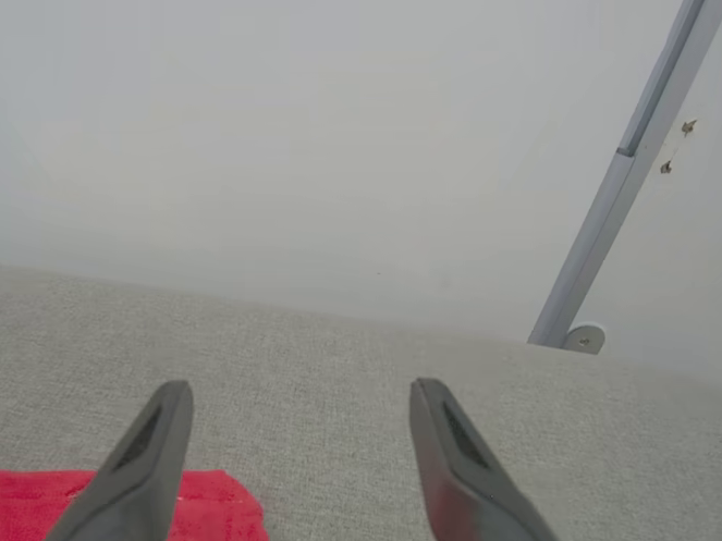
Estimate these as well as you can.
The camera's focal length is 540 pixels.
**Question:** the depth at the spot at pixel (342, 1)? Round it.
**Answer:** 42 cm

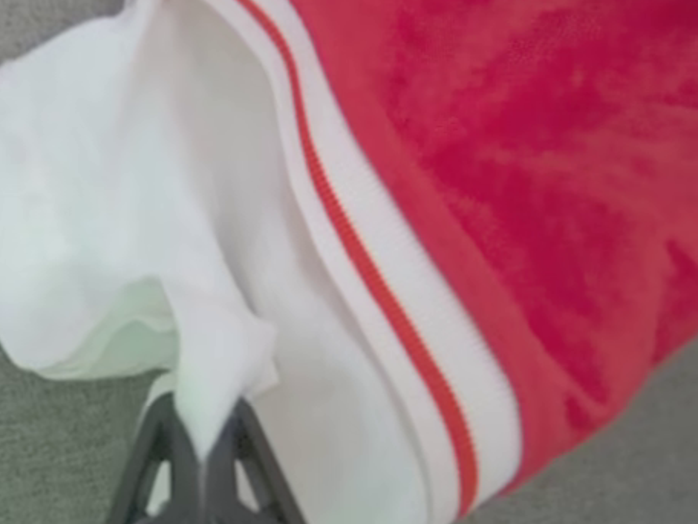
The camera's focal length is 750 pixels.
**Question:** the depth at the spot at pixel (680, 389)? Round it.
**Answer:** 19 cm

